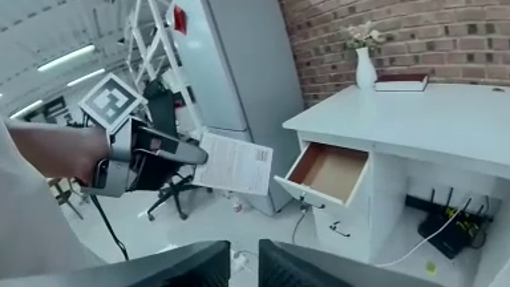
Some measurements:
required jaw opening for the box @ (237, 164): 115 millimetres
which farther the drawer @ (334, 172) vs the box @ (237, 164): the drawer
